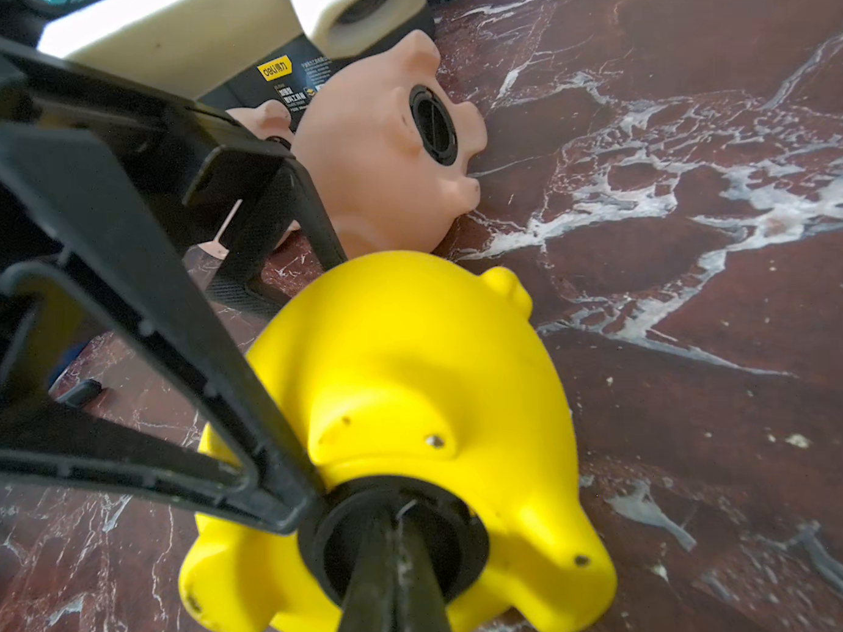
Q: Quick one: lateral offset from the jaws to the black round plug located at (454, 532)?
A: right by 0.5 in
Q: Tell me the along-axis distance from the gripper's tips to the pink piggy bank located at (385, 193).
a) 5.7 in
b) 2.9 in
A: a)
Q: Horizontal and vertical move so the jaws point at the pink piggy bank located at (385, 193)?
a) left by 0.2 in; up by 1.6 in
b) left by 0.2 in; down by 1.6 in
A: a)
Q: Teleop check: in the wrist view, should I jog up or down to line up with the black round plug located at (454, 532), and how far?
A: up by 0.3 in
